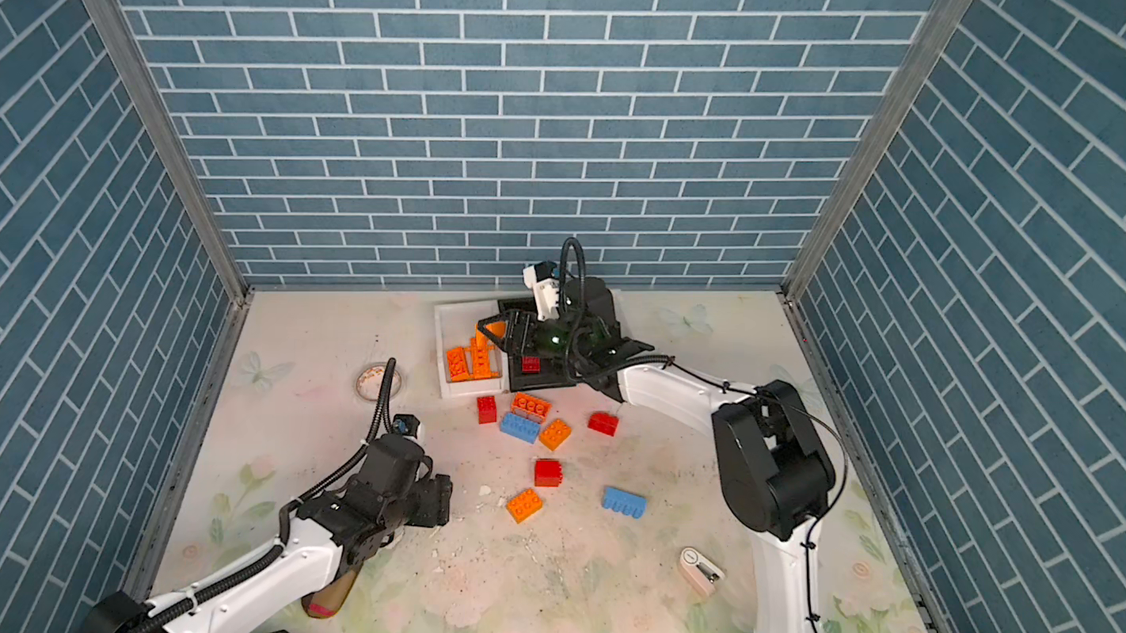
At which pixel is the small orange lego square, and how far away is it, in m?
(556, 433), 0.993 m
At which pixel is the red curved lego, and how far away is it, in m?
(597, 421), 1.005 m
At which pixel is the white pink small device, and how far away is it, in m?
(699, 570), 0.848 m
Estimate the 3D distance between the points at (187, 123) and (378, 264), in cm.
41.8
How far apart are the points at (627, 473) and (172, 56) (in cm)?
97.4
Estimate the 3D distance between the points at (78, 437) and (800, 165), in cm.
122.6
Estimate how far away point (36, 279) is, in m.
0.722
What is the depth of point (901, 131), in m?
0.957
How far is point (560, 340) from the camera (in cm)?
83.7
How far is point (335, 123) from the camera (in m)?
0.980
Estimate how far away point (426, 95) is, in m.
0.942
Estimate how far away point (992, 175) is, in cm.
77.6
